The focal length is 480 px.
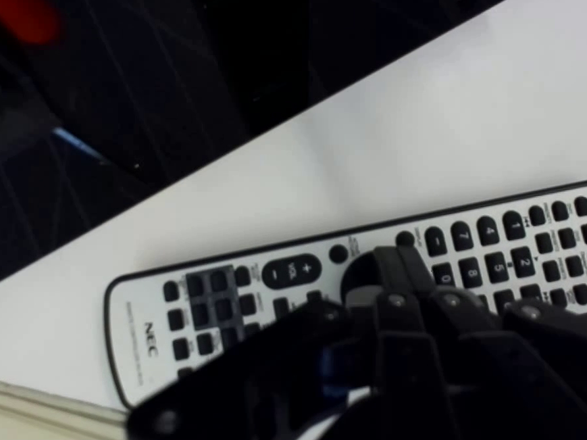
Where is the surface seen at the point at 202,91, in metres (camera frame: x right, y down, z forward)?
(-0.177, -0.250, 0.950)

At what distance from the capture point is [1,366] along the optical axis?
0.614 feet

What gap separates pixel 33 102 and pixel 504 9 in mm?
192

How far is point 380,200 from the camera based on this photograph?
0.661 ft

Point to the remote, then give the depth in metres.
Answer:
(335, 273), 0.178 metres

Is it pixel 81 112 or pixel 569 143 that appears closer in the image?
pixel 569 143

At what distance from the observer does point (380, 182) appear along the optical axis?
0.20 m

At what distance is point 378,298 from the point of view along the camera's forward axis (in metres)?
0.13

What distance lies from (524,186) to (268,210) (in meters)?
0.11

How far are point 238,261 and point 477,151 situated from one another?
0.11 meters

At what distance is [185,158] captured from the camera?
0.94 meters

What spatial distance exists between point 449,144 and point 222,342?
4.90 inches

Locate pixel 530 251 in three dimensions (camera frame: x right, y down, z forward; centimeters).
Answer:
(8.9, 1.2, 17.9)

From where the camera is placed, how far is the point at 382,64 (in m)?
1.00

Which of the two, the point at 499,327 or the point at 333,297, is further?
the point at 333,297

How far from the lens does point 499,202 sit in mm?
183

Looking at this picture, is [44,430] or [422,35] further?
[422,35]

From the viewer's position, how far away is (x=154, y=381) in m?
0.18
